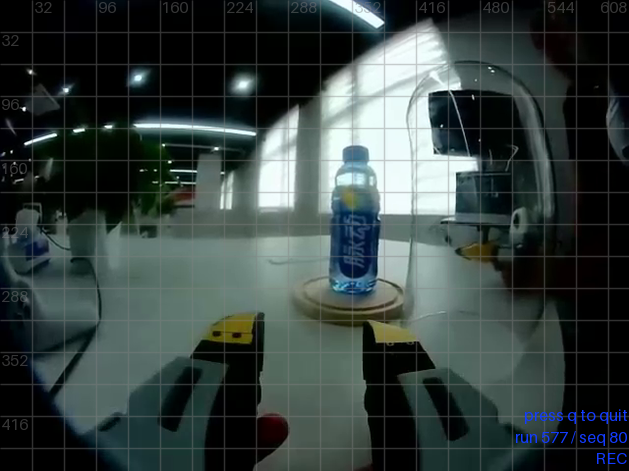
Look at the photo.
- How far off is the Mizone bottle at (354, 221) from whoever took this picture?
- Depth: 26.7 centimeters.
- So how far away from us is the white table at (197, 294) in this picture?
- 26.7 centimeters or so.
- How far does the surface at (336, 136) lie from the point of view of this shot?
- Roughly 237.9 centimeters from the viewpoint.
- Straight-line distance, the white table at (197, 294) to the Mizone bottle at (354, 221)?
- Estimated: 25.7 centimeters.
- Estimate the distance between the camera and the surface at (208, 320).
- About 19.9 centimeters.
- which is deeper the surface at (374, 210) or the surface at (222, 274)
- The surface at (222, 274) sits farther back.
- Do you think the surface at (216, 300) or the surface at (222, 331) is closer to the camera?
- The surface at (222, 331) is nearer the lens.
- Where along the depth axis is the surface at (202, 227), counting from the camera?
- The depth is 100.2 centimeters.
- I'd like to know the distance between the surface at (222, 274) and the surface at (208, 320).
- About 20.7 centimeters apart.
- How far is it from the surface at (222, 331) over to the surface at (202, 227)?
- Estimated: 109.4 centimeters.
